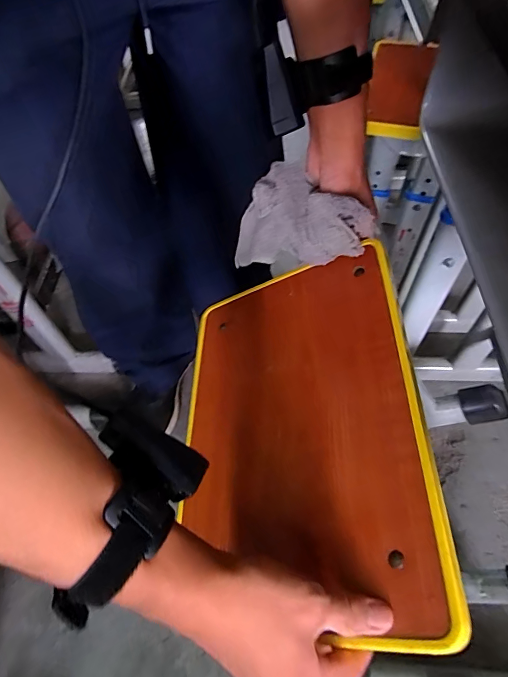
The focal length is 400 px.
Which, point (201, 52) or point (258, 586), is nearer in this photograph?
point (258, 586)

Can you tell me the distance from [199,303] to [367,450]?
48.2cm

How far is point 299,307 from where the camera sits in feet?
1.413

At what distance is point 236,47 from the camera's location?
16.46 inches

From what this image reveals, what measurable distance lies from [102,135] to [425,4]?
530mm

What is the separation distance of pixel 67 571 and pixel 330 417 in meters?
0.225

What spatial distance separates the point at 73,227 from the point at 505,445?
2.668 feet

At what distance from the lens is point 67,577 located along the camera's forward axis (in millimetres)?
187

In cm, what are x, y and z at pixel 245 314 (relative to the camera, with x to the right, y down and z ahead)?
(-1.0, -2.9, 47.9)

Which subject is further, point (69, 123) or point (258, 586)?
point (69, 123)

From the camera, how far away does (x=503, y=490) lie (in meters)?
0.739

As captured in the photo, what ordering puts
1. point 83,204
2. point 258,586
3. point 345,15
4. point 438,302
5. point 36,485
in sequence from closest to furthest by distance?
point 36,485, point 258,586, point 345,15, point 83,204, point 438,302

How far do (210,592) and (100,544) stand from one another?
7.2 cm

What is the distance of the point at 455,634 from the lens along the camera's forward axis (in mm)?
231

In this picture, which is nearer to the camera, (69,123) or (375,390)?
(375,390)

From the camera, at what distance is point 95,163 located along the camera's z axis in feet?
1.466

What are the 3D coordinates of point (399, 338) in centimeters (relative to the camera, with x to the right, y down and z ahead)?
(12.5, 0.0, 34.2)

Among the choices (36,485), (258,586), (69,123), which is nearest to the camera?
(36,485)

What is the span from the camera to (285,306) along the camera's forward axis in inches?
17.55

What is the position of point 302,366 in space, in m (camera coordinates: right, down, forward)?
(0.048, 0.027, 0.389)

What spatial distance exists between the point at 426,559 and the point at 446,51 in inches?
16.73

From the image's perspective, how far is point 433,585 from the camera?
0.247 metres

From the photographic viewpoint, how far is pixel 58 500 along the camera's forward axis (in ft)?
0.576
